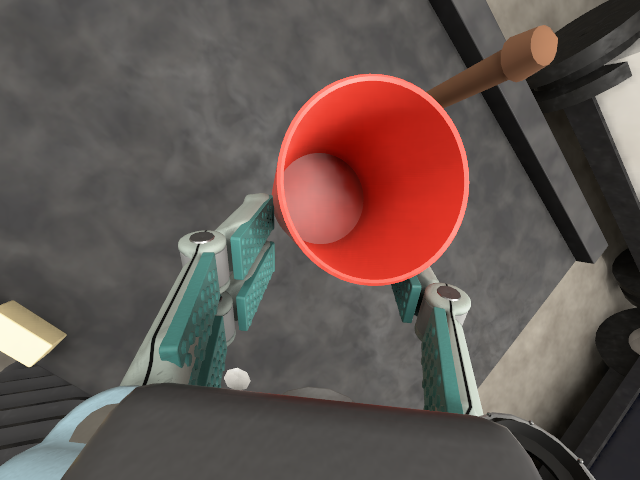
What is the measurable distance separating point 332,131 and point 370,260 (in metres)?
0.063

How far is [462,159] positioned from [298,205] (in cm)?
9.2

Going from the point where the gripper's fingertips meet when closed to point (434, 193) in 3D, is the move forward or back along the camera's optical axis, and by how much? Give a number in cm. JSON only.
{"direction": "back", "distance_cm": 1.9}

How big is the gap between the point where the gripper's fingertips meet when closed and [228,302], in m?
0.050

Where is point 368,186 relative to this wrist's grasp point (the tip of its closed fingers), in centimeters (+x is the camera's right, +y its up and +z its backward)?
(2.5, 3.9, -3.3)

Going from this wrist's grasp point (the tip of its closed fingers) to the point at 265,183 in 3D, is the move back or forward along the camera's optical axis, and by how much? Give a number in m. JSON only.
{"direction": "forward", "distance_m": 0.214}

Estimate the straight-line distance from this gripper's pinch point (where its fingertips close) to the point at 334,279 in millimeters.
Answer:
265

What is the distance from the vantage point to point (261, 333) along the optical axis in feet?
1.208

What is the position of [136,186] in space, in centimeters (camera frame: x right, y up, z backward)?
(-19.9, 5.8, -30.4)

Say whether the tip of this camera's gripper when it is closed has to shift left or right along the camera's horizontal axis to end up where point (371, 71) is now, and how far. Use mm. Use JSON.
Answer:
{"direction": "right", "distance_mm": 65}

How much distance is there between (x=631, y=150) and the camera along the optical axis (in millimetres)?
1412

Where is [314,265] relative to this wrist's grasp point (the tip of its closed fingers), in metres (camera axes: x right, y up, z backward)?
(-0.011, -0.027, -0.248)

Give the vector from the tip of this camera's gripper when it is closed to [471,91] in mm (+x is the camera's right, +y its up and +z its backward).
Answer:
(119, 128, -94)

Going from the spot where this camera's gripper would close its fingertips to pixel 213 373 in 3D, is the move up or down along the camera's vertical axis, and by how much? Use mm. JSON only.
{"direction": "down", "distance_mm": 33}

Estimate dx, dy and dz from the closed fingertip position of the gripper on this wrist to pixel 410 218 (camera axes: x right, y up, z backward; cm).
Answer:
(3.7, 1.7, 0.7)

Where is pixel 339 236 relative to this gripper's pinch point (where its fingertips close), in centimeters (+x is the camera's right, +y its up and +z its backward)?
(0.8, 1.0, -4.0)

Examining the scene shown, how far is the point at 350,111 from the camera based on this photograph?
0.361 ft

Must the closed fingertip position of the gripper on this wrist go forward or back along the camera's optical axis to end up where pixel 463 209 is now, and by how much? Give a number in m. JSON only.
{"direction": "back", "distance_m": 0.033}

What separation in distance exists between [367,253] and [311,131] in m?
0.059

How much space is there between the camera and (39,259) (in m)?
0.285
